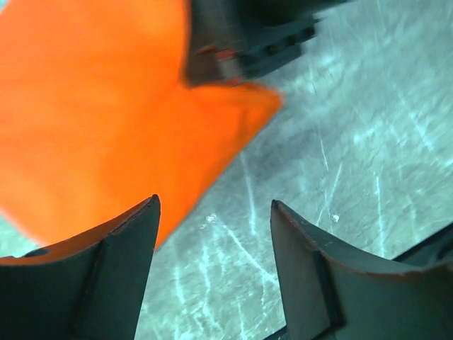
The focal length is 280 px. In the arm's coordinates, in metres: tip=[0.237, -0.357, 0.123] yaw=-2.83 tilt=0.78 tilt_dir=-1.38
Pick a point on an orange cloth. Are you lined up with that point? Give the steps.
Orange cloth: at (104, 129)
Spot straight below the gripper: (206, 179)
Error right in the picture ≈ -0.089 m
Error up in the picture ≈ 0.044 m
Picture right, in the arm's axes = (cos(yaw), sin(yaw)) = (cos(-2.83), sin(-2.83)) = (-0.952, -0.307)
Picture up, in the arm's axes = (-sin(yaw), cos(yaw)) = (0.307, -0.952)
Move = error right × picture right + error up × picture up = -0.089 × (-0.952, -0.307) + 0.044 × (0.307, -0.952) = (0.098, -0.015) m
Goal = tip + move = (0.237, -0.357) + (0.098, -0.015) = (0.335, -0.372) m
Distance to move = √(0.098² + (-0.015)²) = 0.099 m
Lined up (within 0.02 m)? 0.099 ≥ 0.02, so no
